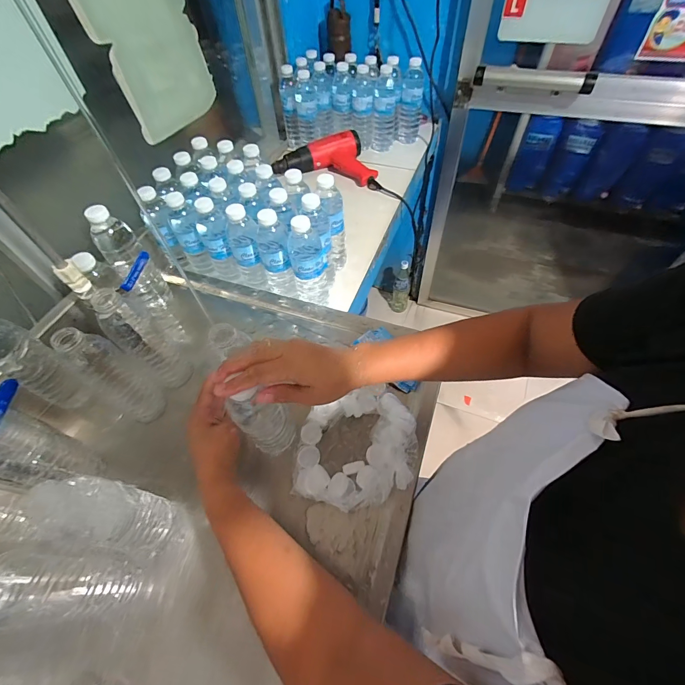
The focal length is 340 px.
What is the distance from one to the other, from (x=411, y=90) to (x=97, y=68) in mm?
742

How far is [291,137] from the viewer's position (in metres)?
1.05

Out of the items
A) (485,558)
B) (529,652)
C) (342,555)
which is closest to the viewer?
(529,652)

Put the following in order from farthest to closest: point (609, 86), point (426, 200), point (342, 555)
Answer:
point (426, 200) > point (609, 86) > point (342, 555)

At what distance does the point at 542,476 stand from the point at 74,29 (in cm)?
91.1

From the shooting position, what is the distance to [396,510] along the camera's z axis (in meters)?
0.46

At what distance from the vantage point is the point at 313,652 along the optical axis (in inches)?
10.03

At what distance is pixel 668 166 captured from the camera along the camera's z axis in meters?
1.66

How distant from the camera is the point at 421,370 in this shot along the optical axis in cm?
38.8

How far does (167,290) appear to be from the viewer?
2.255 feet

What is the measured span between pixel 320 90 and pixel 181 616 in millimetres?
1163

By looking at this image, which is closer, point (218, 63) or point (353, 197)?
point (353, 197)

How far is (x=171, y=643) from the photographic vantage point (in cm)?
38.5

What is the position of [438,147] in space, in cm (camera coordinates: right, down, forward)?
(32.3, -66.0, 115.7)

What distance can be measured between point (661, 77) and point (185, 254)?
3.961ft

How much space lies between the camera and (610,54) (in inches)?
59.30

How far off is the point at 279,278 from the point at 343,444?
0.35 metres

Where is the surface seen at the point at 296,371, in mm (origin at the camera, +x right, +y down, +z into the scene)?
(-45, 29, 340)

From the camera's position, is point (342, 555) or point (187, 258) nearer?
point (342, 555)

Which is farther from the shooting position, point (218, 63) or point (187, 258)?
point (218, 63)

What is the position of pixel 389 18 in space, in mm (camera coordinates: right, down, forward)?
(133, -910, 962)

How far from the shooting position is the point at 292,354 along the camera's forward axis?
13.67 inches

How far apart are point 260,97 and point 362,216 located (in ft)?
1.56
